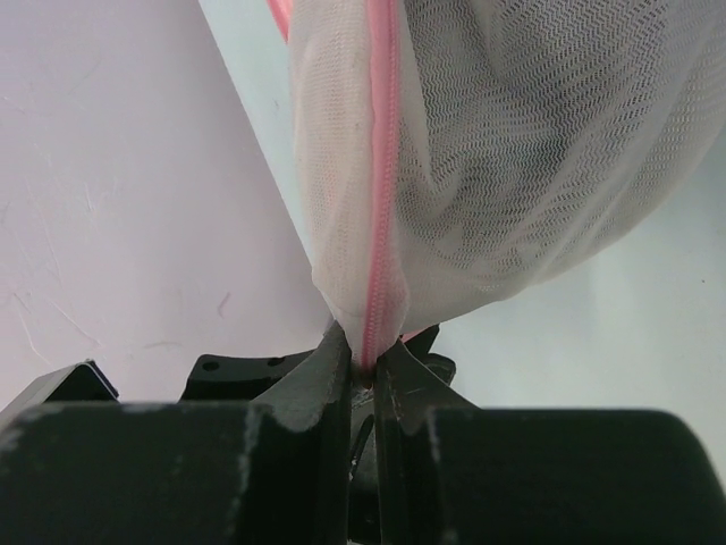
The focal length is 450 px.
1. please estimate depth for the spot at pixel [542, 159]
Approximately 12.1 centimetres.
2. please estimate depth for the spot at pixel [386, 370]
Approximately 9.8 centimetres.
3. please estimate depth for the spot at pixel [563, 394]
Approximately 26.9 centimetres.
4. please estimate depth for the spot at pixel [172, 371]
Approximately 59.0 centimetres.
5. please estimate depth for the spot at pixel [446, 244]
Approximately 13.1 centimetres.
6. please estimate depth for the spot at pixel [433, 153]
Approximately 11.9 centimetres.
